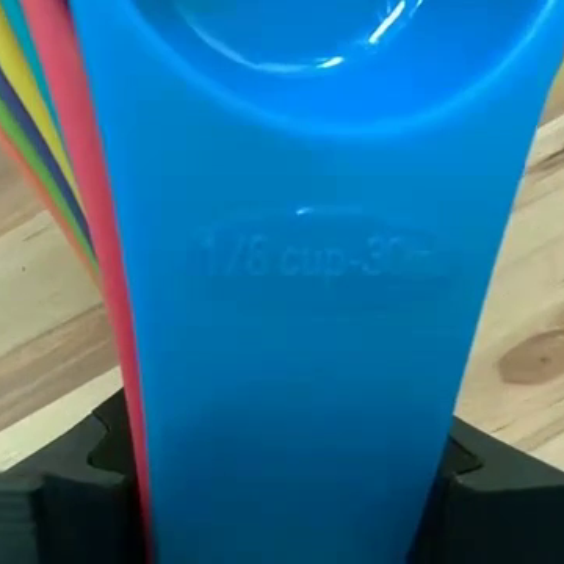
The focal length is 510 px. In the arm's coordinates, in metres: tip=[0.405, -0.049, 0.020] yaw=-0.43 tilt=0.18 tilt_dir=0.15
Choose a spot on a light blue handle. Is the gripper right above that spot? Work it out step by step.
Light blue handle: pixel (317, 174)
Spot straight below the gripper: (261, 374)
Offset right in the picture ≈ -0.007 m (measured in the arm's xy plane; from this camera angle, the point appears right of the landing spot)
Offset up in the picture ≈ 0.044 m
Picture right, in the arm's axes = (cos(yaw), sin(yaw)) = (cos(-0.43), sin(-0.43)) = (0.909, -0.417)
Picture up, in the arm's axes = (-sin(yaw), cos(yaw)) = (0.417, 0.909)
Move = offset right × picture right + offset up × picture up = -0.007 × (0.909, -0.417) + 0.044 × (0.417, 0.909) = (0.012, 0.043) m
Target = tip + move = (0.405, -0.049) + (0.012, 0.043) = (0.417, -0.006) m
Length of the move = √(0.012² + 0.043²) = 0.045 m
Lined up (within 0.02 m)? 0.045 ≥ 0.02, so no
